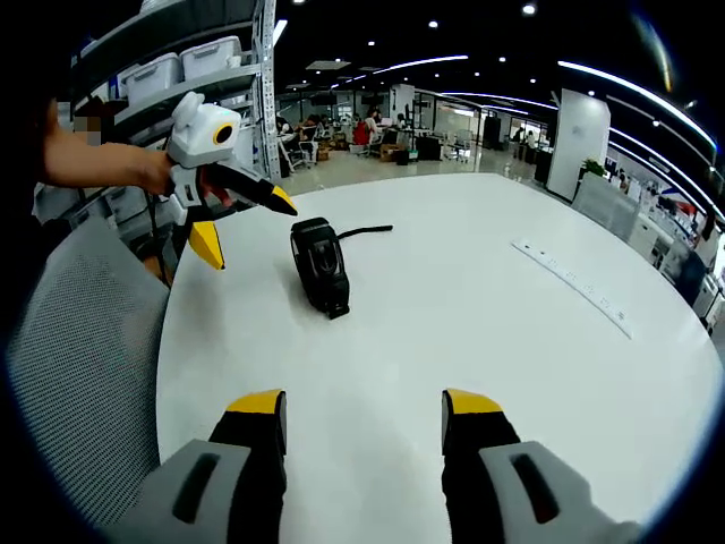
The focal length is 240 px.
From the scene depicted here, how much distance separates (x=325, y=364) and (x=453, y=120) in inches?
251.03

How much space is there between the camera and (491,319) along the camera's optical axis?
0.793 feet

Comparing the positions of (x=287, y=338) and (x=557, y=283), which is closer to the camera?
(x=287, y=338)

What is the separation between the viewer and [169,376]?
0.574 ft

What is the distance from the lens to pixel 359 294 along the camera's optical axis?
0.279 m

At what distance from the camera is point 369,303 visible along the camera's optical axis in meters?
0.267

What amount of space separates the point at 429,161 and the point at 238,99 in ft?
13.210

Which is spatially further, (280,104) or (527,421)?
(280,104)

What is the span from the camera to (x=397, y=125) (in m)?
4.611

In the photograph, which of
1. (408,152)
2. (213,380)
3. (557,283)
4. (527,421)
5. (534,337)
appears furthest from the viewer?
(408,152)

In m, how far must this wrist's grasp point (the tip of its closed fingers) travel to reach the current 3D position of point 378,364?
0.081

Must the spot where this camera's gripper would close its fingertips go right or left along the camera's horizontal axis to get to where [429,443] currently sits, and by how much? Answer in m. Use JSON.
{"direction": "right", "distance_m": 0.044}

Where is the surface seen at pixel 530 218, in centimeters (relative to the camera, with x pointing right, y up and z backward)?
(41.5, 15.8, -48.7)

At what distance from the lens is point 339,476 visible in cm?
12.7

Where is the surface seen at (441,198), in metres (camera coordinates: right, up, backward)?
(0.183, 0.200, -0.542)

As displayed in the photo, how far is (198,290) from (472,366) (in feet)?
1.172

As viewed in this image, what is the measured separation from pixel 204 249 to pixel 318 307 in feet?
0.436

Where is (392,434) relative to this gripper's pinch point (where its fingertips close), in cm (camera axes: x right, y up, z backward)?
(1.6, -5.4, -2.8)

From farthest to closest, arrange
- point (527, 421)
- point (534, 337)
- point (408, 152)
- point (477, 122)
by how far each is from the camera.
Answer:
point (477, 122)
point (408, 152)
point (534, 337)
point (527, 421)

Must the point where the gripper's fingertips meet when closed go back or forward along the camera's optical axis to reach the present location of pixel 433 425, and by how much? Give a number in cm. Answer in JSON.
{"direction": "forward", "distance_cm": 3.1}

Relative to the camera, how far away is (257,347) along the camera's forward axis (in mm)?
217

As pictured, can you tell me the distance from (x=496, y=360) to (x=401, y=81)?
22.362 feet

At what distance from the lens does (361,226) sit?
0.418 metres

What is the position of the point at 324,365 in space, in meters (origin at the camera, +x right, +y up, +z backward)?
(-0.037, -0.076, -0.204)

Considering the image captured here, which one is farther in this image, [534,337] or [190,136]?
[534,337]

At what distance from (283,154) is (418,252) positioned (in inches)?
162.88

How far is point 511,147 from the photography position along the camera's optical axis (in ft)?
14.989
